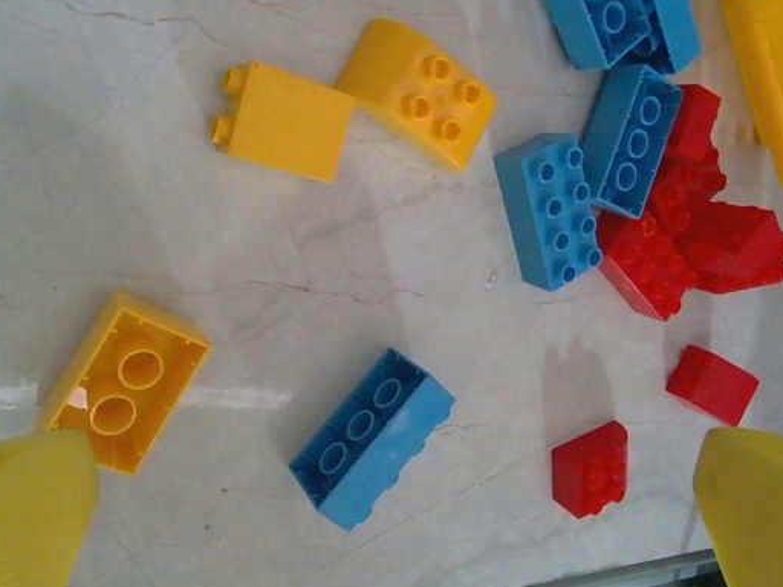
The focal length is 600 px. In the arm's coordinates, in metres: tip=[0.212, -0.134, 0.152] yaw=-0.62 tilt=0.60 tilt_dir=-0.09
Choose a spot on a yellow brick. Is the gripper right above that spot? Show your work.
Yellow brick: pixel (285, 124)
Going straight down, the gripper lands at: (193, 279)
Gap right in the picture ≈ 0.028 m
Gap up in the picture ≈ 0.053 m
Picture right, in the arm's axes = (cos(yaw), sin(yaw)) = (cos(-0.62), sin(-0.62)) = (0.814, -0.581)
Picture up, in the arm's axes = (-sin(yaw), cos(yaw)) = (0.581, 0.814)
Move = gap right * picture right + gap up * picture up = 0.028 * (0.814, -0.581) + 0.053 * (0.581, 0.814) = (0.054, 0.027) m
Target = tip + move = (0.212, -0.134) + (0.054, 0.027) = (0.266, -0.107) m
Distance to move = sqrt(0.054^2 + 0.027^2) = 0.060 m
Lined up (within 0.02 m)? 0.060 >= 0.02, so no
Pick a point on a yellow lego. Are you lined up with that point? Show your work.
Yellow lego: pixel (401, 77)
Going straight down, the gripper lands at: (193, 279)
Gap right in the picture ≈ 0.070 m
Gap up in the picture ≈ 0.070 m
Picture right, in the arm's axes = (cos(yaw), sin(yaw)) = (cos(-0.62), sin(-0.62)) = (0.814, -0.581)
Picture up, in the arm's axes = (-sin(yaw), cos(yaw)) = (0.581, 0.814)
Move = gap right * picture right + gap up * picture up = 0.070 * (0.814, -0.581) + 0.070 * (0.581, 0.814) = (0.098, 0.016) m
Target = tip + move = (0.212, -0.134) + (0.098, 0.016) = (0.310, -0.118) m
Distance to move = sqrt(0.098^2 + 0.016^2) = 0.099 m
Lined up (within 0.02 m)? 0.099 >= 0.02, so no
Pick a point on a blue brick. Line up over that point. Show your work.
Blue brick: pixel (354, 459)
Going straight down, the gripper lands at: (193, 279)
Gap right in the picture ≈ 0.049 m
Gap up in the picture ≈ -0.070 m
Picture right, in the arm's axes = (cos(yaw), sin(yaw)) = (cos(-0.62), sin(-0.62)) = (0.814, -0.581)
Picture up, in the arm's axes = (-sin(yaw), cos(yaw)) = (0.581, 0.814)
Move = gap right * picture right + gap up * picture up = 0.049 * (0.814, -0.581) + (-0.070) * (0.581, 0.814) = (-0.001, -0.085) m
Target = tip + move = (0.212, -0.134) + (-0.001, -0.085) = (0.211, -0.219) m
Distance to move = sqrt((-0.001)^2 + (-0.085)^2) = 0.085 m
Already lined up (within 0.02 m)? 0.085 >= 0.02, so no
